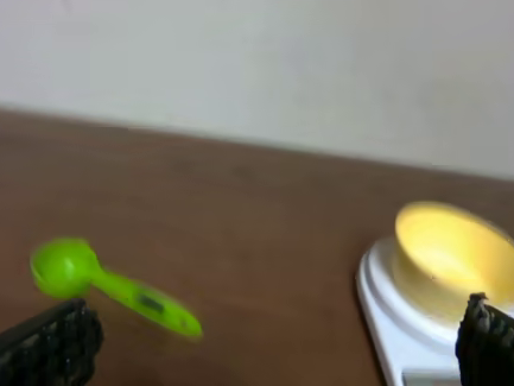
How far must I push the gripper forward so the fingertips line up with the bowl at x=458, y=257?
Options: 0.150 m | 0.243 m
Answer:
0.243 m
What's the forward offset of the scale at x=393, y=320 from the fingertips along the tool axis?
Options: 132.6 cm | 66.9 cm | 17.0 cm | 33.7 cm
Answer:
17.0 cm
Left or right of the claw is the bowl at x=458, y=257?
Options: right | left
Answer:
right
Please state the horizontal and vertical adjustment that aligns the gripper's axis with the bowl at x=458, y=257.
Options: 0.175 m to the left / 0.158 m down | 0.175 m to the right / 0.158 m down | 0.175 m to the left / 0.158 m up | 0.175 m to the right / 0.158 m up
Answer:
0.175 m to the right / 0.158 m down
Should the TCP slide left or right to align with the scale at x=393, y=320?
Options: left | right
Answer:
right
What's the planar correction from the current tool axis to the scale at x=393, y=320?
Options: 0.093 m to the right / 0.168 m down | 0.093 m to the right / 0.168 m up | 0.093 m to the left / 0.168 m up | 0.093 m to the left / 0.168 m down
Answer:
0.093 m to the right / 0.168 m down
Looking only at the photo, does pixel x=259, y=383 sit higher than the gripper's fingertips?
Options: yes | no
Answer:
no
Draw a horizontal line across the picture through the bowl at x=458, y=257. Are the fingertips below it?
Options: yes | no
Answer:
yes
